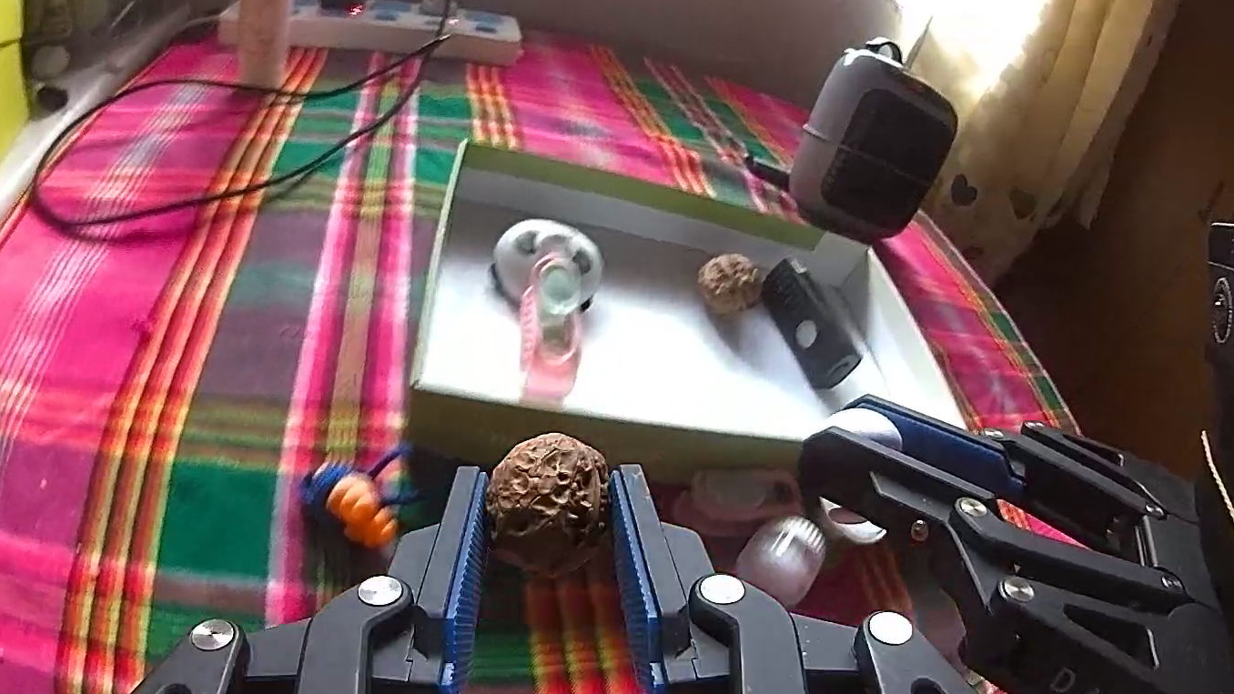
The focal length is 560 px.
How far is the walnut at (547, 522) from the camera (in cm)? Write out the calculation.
Actual size ≈ 2.9 cm
Endpoints: (547, 434), (547, 575)
Size in the image = 575 - 434 = 141 px
Depth = focal length * actual size / size in the image = 560 * 2.9 / 141 = 11.5 cm
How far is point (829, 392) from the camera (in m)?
0.248
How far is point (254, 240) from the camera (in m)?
0.220
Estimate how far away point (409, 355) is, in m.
0.202
